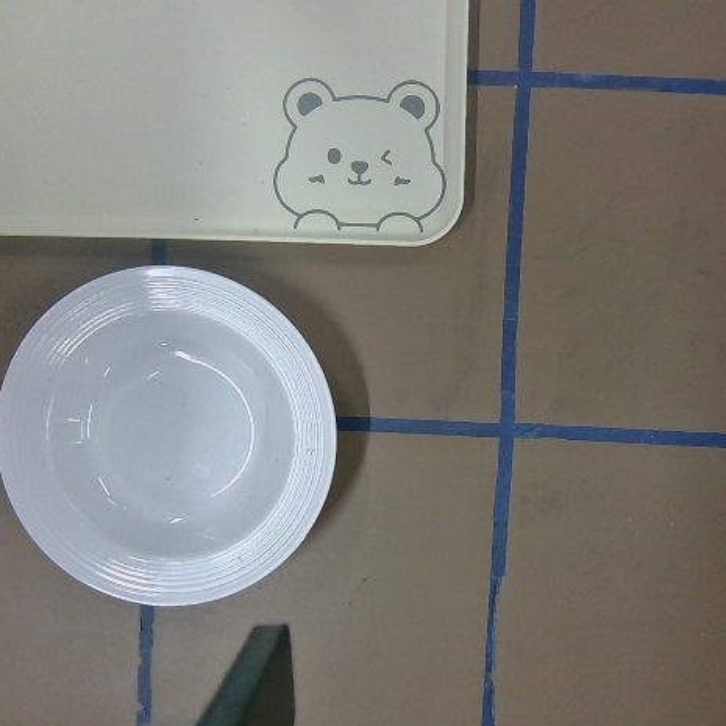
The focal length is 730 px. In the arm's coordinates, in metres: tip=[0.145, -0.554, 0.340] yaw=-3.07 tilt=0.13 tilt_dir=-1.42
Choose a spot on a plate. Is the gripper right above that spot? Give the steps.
Plate: pixel (21, 437)
Going straight down, the gripper lands at: (479, 465)
Error right in the picture ≈ -0.302 m
Error up in the picture ≈ 0.029 m
Picture right, in the arm's axes = (cos(yaw), sin(yaw)) = (cos(-3.07), sin(-3.07)) = (-0.997, -0.072)
Picture up, in the arm's axes = (-sin(yaw), cos(yaw)) = (0.072, -0.997)
Move = error right * picture right + error up * picture up = -0.302 * (-0.997, -0.072) + 0.029 * (0.072, -0.997) = (0.303, -0.007) m
Goal = tip + move = (0.145, -0.554) + (0.303, -0.007) = (0.448, -0.561) m
Distance to move = sqrt(0.303^2 + (-0.007)^2) = 0.303 m
Lined up (within 0.02 m)? 0.303 >= 0.02, so no
